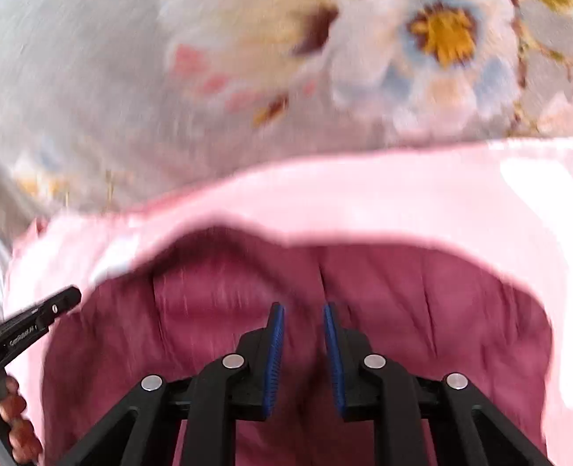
Q: i need the depth for the jacket at (x=413, y=305)
A: Roughly 15.4 centimeters from the viewpoint.
Q: i need the depth for the surface at (x=461, y=242)
A: Roughly 19.2 centimeters from the viewpoint.
Q: i need the depth for the surface at (x=456, y=161)
A: Roughly 25.2 centimeters from the viewpoint.
Q: i need the depth for the surface at (x=133, y=237)
A: Roughly 37.8 centimeters from the viewpoint.
Q: i need the depth for the surface at (x=90, y=181)
A: Roughly 37.4 centimeters from the viewpoint.
